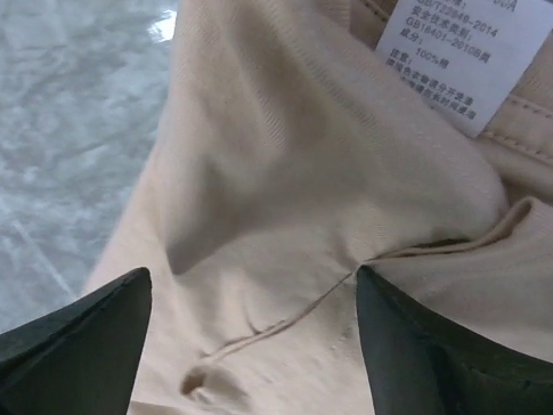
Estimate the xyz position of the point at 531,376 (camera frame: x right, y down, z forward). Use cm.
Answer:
(3.5, 2.3, 6.0)

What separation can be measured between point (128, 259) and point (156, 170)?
5.5 cm

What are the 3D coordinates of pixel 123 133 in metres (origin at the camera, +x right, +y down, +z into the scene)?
(-0.055, -0.026, 0.160)

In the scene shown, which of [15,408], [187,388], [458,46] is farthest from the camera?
[187,388]

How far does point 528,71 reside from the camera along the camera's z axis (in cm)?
10.2

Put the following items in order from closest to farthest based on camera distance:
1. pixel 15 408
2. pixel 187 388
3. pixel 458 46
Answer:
pixel 15 408 → pixel 458 46 → pixel 187 388

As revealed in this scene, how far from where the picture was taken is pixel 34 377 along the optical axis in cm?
7.5

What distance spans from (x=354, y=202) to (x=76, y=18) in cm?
10.4

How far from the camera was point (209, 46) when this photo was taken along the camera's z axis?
0.383 ft

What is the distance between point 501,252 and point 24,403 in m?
0.110

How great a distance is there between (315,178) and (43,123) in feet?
0.376

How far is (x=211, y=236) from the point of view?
15.3 cm

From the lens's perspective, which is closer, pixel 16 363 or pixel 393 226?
pixel 16 363

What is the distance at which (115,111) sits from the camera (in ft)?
0.510

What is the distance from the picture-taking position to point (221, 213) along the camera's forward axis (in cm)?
14.5

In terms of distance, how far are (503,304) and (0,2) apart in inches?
7.25

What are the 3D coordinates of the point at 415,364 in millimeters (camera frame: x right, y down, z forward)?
(27, 31, 87)

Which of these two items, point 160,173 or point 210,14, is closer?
point 210,14

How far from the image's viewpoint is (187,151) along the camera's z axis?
136mm

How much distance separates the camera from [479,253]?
11.6cm

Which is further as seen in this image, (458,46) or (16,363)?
(458,46)

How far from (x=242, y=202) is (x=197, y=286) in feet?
0.161

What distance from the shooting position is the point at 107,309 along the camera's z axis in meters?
0.108
